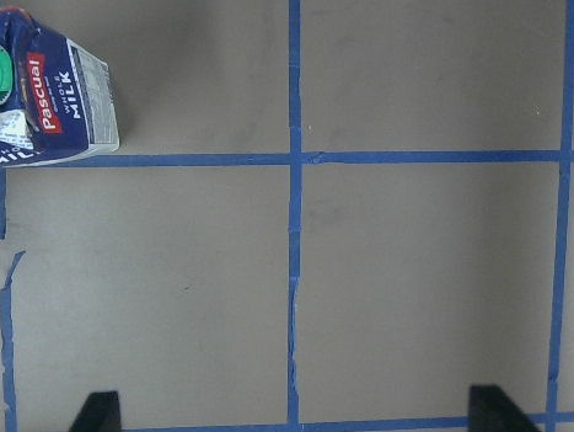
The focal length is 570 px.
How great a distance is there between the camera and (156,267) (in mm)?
479

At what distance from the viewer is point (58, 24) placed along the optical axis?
1.446 ft

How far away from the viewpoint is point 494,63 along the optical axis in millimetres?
490

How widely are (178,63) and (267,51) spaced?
7.4 cm

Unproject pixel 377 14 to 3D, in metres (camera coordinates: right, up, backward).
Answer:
(0.076, 0.168, -0.471)

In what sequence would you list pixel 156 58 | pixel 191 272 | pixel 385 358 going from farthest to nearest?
pixel 385 358 > pixel 191 272 > pixel 156 58

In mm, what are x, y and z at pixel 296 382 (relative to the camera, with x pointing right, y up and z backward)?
(8, -146, -509)

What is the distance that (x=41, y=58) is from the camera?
305 millimetres

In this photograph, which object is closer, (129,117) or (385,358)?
(129,117)

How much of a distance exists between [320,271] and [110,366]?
0.650 ft

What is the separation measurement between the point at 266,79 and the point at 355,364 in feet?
0.855

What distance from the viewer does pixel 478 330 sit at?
0.522 m

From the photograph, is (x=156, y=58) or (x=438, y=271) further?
(x=438, y=271)

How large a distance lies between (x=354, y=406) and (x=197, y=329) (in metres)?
0.157

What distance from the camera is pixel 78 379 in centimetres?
48.4

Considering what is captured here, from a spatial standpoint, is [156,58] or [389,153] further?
[389,153]

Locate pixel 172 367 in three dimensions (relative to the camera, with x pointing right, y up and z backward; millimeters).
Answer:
(-99, -131, -493)

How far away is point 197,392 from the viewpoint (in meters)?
0.499

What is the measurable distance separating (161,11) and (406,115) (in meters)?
0.221

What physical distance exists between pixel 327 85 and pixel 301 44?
4.0 cm

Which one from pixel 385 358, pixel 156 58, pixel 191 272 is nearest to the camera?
pixel 156 58

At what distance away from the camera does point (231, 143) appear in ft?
1.548

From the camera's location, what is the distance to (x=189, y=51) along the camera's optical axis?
457 mm
